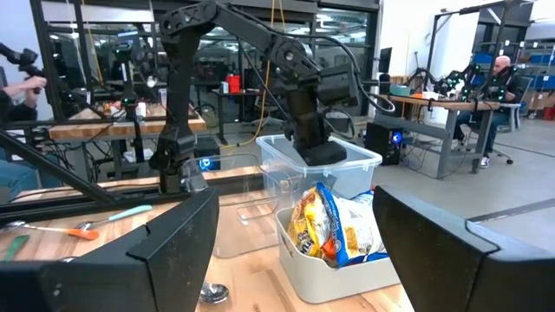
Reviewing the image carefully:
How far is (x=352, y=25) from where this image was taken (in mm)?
5481

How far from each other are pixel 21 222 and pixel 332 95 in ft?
2.144

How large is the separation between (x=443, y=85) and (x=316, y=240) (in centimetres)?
378.6

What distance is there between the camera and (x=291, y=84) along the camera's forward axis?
513 millimetres

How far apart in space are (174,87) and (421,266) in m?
0.606

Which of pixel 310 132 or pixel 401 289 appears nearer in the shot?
pixel 401 289

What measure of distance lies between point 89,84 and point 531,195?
4129mm

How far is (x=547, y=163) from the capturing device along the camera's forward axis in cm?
367.4

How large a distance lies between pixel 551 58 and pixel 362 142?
3.663 m

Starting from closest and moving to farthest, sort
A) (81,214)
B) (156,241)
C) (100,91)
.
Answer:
1. (156,241)
2. (81,214)
3. (100,91)

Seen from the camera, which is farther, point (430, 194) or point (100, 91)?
point (430, 194)

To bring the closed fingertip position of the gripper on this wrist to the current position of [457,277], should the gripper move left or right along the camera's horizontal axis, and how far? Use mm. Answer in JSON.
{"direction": "right", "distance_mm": 32}

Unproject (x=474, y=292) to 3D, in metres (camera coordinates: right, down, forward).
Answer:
(0.043, 0.030, 0.061)

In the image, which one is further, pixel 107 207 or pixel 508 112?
pixel 508 112

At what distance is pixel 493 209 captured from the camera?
242.0 centimetres

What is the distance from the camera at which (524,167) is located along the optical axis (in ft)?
11.420

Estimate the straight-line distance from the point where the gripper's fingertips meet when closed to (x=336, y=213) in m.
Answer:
0.308

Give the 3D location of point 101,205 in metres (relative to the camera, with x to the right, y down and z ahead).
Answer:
(-0.381, 0.115, 0.613)

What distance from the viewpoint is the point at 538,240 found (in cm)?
200.1

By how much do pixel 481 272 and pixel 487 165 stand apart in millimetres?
4362

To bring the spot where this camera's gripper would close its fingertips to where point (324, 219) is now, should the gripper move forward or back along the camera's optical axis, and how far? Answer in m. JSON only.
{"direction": "forward", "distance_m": 0.294}

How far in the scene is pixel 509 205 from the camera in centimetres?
249.5

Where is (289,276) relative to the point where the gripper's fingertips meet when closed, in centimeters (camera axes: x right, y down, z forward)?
(0.9, 16.8, 31.6)

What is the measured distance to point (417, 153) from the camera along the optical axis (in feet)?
11.791

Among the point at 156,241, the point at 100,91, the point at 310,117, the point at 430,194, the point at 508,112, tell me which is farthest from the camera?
the point at 508,112

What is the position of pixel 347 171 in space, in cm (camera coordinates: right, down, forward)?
(12.5, 3.1, 49.7)

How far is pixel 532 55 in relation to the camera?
15.786 ft
